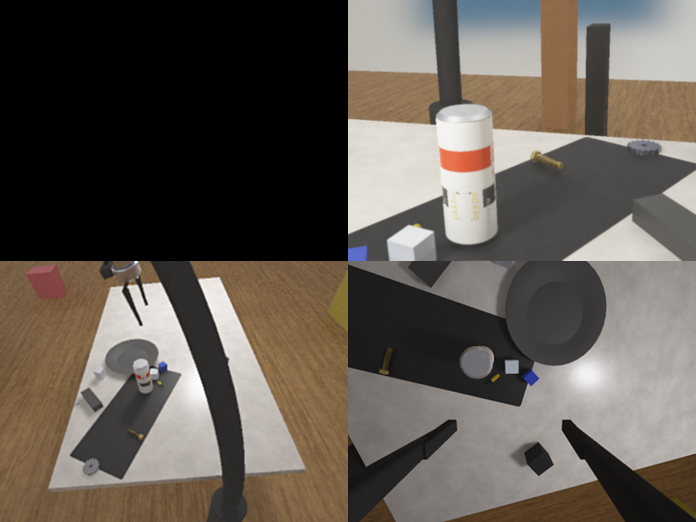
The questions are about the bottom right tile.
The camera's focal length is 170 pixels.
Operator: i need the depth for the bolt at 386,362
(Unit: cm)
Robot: 36.1cm
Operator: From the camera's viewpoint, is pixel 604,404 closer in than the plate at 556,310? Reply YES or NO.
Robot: NO
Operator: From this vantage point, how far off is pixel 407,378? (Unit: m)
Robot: 0.386m
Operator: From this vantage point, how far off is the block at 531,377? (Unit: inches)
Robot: 15.8in
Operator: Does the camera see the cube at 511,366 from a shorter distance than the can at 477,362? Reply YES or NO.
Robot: NO
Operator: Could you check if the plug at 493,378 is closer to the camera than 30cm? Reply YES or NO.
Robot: NO
